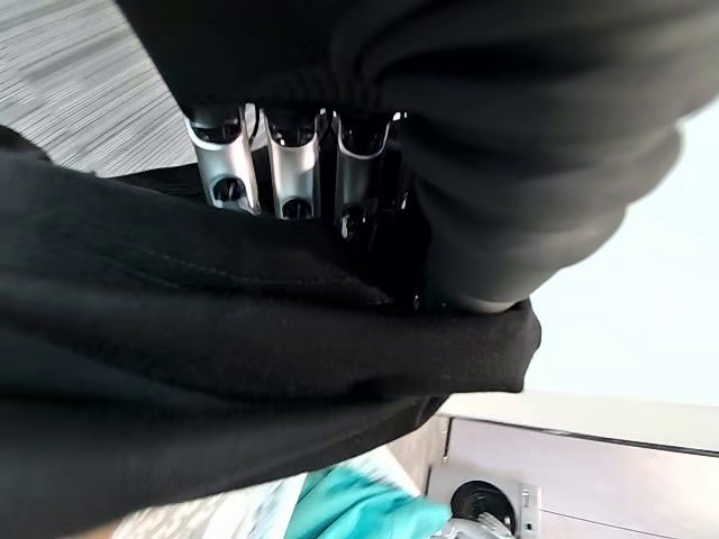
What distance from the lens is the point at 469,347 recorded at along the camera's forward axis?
0.276 feet

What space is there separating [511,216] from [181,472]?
0.277 ft

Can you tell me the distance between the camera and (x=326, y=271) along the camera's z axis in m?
0.090

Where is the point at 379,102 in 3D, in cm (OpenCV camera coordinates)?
(0.2, -3.6, 6.8)

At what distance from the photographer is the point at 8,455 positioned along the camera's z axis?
65 millimetres

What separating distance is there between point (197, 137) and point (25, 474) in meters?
0.079

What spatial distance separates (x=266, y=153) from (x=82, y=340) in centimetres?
7.4

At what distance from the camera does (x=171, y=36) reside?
61 mm

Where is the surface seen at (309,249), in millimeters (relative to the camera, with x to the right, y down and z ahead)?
(-15, -10, 92)

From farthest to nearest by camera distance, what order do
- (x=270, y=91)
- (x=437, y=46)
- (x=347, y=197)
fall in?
(x=347, y=197) > (x=270, y=91) > (x=437, y=46)

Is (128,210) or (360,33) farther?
(128,210)

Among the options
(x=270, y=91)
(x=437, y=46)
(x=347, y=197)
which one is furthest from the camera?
(x=347, y=197)

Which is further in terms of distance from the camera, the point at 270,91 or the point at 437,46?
the point at 270,91

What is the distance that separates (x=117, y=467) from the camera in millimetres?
71

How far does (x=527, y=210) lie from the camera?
6.1cm

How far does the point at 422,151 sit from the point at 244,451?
0.073 meters

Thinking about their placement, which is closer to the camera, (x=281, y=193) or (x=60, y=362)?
(x=60, y=362)

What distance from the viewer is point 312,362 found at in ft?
0.267

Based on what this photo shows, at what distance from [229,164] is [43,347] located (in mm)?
59

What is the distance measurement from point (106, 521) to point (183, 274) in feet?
0.175

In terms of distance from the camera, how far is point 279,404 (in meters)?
0.083

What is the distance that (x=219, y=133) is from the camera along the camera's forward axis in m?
0.088

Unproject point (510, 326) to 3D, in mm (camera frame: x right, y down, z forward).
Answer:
(35, 9, 86)
